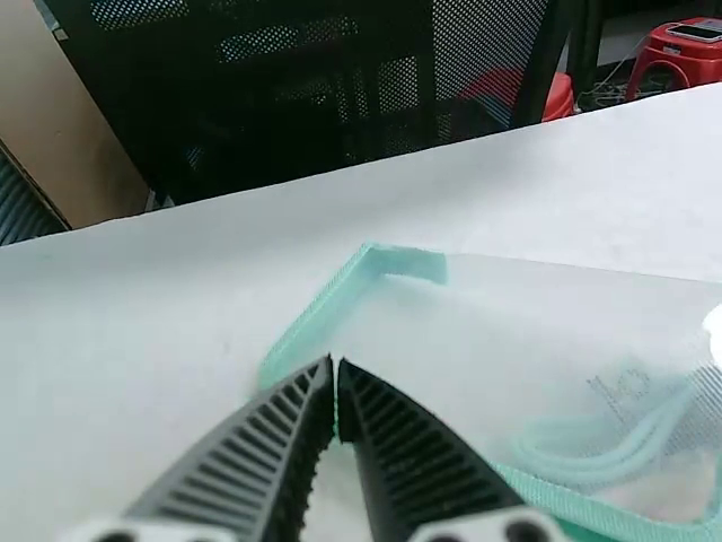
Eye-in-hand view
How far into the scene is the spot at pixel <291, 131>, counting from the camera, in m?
0.577 m
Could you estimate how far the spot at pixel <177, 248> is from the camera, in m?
0.406 m
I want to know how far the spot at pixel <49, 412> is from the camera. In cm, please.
29.4 cm
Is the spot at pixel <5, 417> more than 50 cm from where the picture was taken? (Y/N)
N
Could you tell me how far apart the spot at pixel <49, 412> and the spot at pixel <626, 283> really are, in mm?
341 mm
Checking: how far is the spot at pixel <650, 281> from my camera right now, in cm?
29.3 cm
